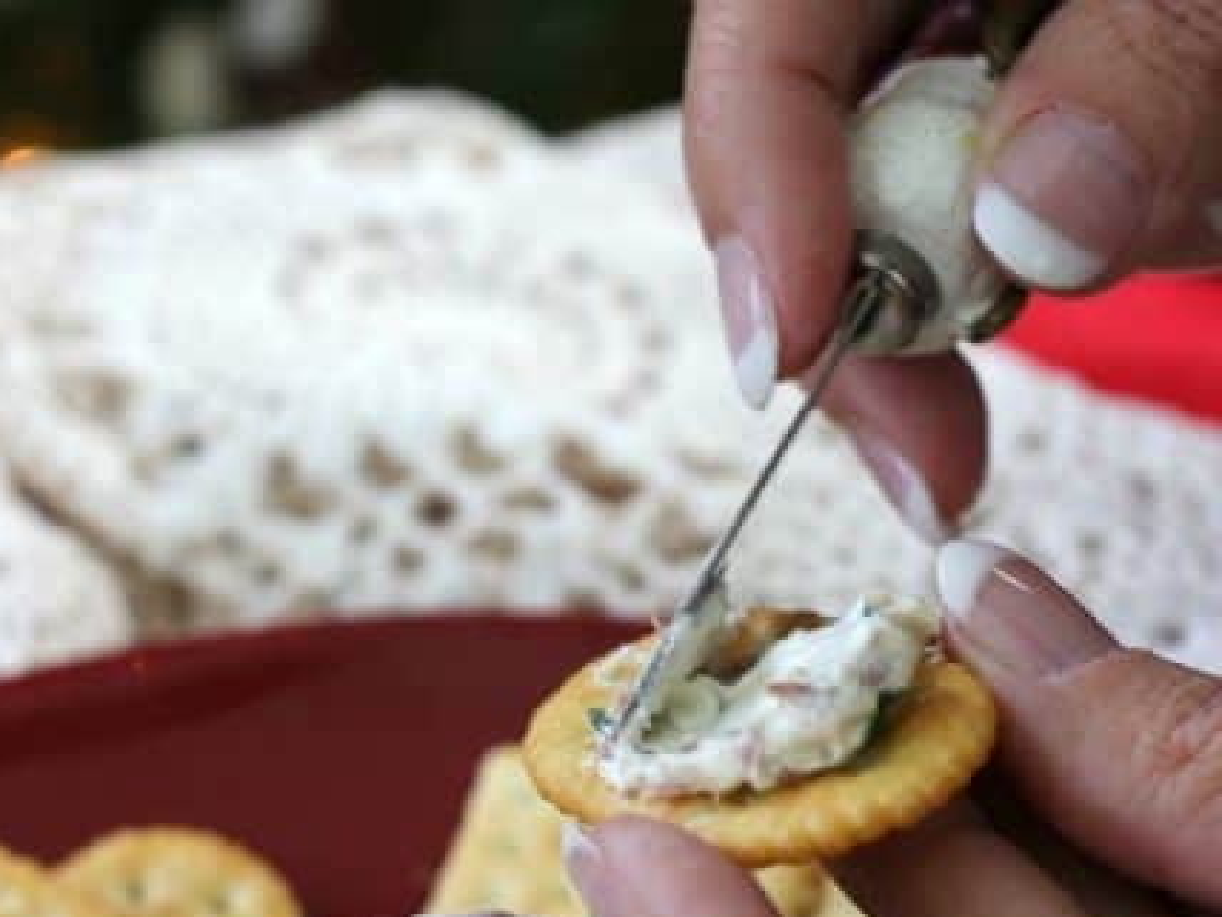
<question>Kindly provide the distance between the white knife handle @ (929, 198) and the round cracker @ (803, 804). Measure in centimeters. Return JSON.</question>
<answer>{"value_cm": 8.8}</answer>
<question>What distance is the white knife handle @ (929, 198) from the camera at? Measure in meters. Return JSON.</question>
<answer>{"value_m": 0.457}</answer>
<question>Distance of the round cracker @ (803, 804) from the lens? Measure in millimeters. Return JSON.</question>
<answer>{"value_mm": 401}</answer>
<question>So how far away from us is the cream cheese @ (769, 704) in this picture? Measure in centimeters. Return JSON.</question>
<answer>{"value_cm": 41.1}</answer>
